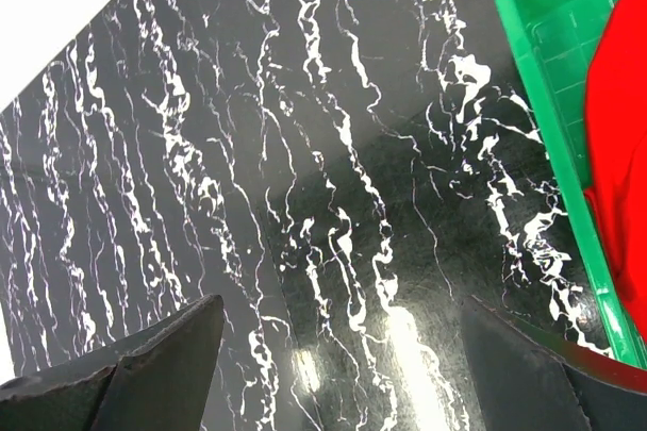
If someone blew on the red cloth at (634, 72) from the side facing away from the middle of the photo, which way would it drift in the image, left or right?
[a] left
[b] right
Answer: [a]
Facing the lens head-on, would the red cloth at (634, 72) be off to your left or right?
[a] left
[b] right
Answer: [a]
